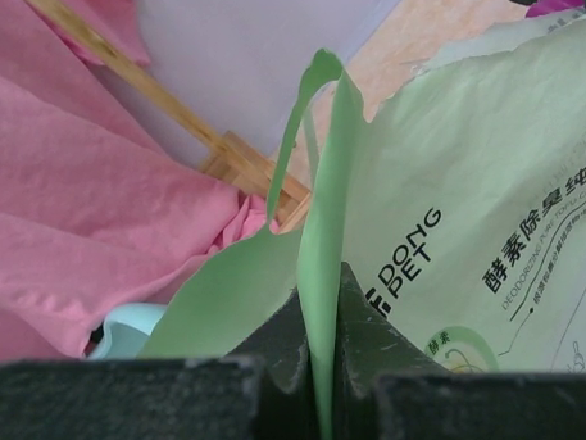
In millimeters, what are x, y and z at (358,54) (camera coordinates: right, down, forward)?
(89, -224, 668)

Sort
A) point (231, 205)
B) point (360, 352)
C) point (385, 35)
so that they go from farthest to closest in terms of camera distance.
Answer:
1. point (385, 35)
2. point (231, 205)
3. point (360, 352)

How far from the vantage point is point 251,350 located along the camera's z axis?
8.5cm

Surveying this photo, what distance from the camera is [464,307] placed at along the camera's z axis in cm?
16.5

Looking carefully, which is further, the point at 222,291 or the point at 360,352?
the point at 222,291

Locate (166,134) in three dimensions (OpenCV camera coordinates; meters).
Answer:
(-0.157, -0.108, 0.634)

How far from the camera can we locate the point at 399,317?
6.11 inches

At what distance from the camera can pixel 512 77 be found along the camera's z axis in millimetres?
162

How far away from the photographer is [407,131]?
0.512 ft

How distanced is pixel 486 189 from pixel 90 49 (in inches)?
14.80

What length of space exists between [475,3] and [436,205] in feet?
1.67

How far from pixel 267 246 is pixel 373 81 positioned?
49.1cm

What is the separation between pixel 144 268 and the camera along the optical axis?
44.2cm

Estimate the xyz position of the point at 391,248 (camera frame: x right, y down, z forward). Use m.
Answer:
(0.031, 0.009, 0.156)

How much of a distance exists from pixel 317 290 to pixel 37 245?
34.1 centimetres

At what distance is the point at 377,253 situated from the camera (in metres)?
0.15

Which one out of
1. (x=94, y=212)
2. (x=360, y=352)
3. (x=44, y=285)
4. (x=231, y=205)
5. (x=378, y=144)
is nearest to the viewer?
(x=360, y=352)

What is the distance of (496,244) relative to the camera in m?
0.17

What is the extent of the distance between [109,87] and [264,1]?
8.62 inches

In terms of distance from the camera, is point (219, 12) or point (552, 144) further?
point (219, 12)

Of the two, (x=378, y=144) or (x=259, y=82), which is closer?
(x=378, y=144)

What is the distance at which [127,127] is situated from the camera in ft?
1.81

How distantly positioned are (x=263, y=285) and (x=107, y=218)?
1.176 feet
